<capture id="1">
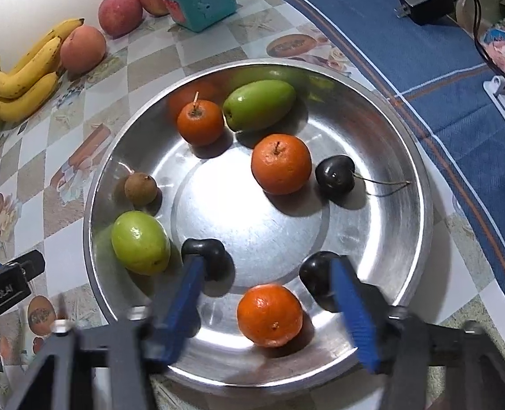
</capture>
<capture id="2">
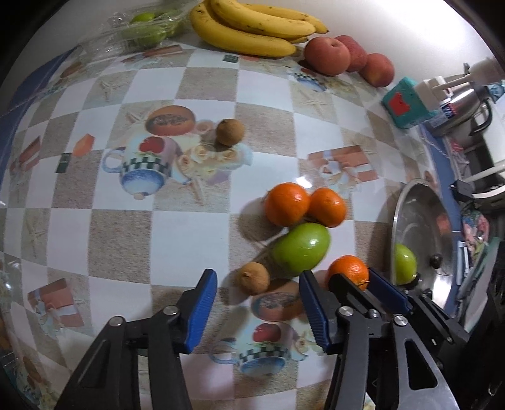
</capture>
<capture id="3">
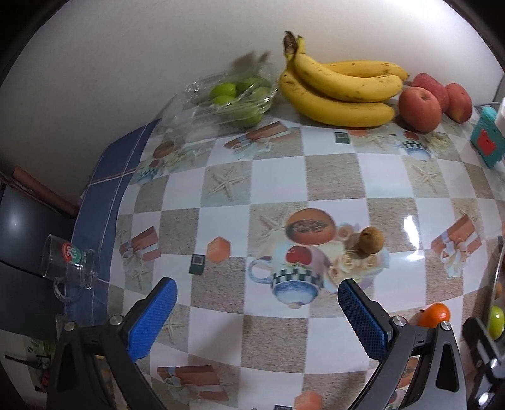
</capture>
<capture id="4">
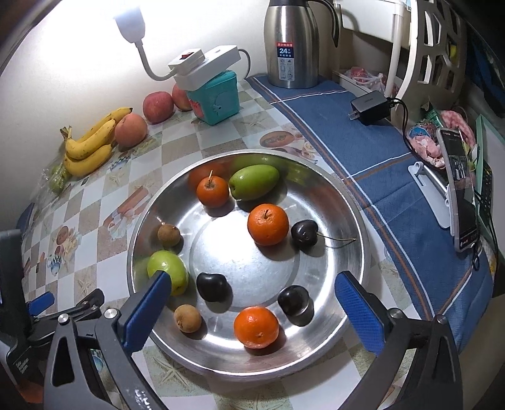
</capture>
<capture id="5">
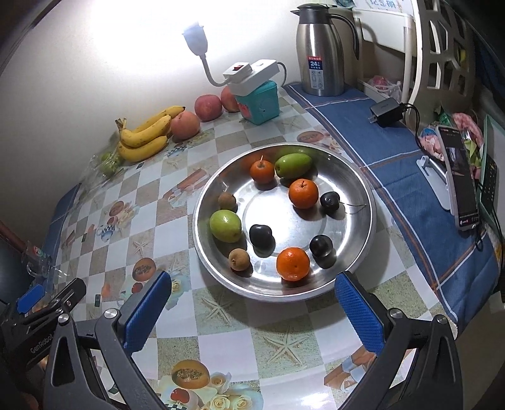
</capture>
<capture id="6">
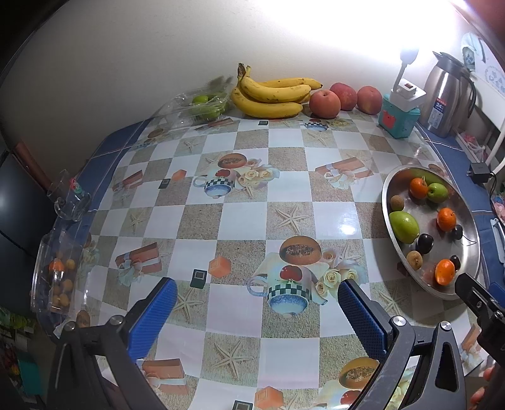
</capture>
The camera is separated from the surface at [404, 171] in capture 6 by 25.0 centimeters.
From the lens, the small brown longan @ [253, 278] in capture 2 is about 13.7 centimeters away.
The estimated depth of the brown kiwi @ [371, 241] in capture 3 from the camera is 15.6 centimeters.
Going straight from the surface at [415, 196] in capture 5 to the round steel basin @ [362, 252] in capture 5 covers 15.9 centimeters.
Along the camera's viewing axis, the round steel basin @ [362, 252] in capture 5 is 17.5 centimeters out.
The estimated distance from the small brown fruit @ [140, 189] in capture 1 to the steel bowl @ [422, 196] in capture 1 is 19.0 centimeters.
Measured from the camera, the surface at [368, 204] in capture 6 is 26.1 centimeters away.
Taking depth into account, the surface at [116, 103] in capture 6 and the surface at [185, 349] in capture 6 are 76.2 centimeters apart.
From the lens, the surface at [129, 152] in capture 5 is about 42.9 centimeters away.
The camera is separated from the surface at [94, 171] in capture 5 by 42.5 centimeters.
